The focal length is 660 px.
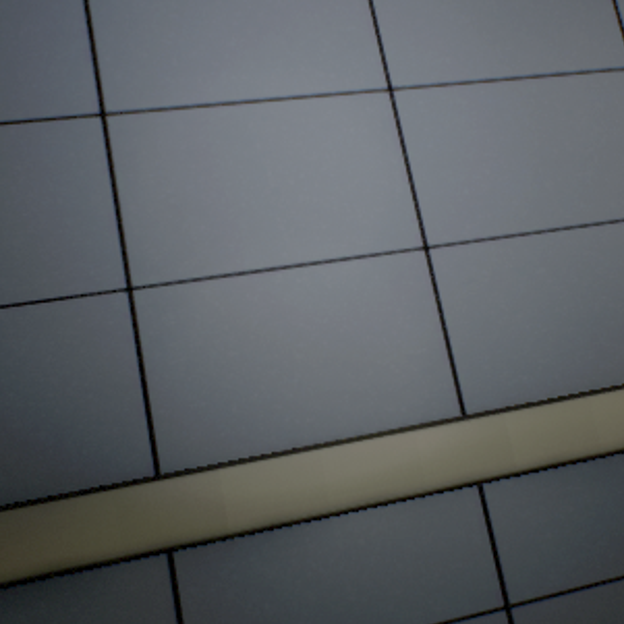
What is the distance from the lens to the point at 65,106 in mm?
1789

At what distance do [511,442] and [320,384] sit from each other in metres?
0.52

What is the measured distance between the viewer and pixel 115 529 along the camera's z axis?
60.0 inches

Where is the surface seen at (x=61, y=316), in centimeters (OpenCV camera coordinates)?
(-63, 1, 167)

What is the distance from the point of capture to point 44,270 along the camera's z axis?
1687 mm

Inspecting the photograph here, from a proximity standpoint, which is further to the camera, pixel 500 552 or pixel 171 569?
pixel 500 552

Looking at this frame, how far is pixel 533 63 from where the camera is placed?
206 centimetres

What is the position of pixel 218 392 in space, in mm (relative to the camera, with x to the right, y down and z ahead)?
(-238, 208, 1690)

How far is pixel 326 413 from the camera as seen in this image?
1723 millimetres

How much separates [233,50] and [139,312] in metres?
0.80

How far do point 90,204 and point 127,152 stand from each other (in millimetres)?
175

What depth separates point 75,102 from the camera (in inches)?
70.7

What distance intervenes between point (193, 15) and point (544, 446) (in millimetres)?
1535

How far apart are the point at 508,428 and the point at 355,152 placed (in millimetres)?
871

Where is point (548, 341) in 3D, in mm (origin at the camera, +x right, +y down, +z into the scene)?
(668, 84, 1869)

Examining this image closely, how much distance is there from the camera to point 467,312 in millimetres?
1849

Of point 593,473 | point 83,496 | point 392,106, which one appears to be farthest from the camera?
point 392,106

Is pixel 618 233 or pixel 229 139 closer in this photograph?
pixel 229 139

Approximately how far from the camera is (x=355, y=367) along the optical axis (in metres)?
1.76

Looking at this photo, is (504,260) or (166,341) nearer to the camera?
(166,341)

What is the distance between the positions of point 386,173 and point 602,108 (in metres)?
0.74

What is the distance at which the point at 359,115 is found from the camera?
6.32ft

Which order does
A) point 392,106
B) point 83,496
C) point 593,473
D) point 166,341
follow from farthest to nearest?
1. point 392,106
2. point 593,473
3. point 166,341
4. point 83,496
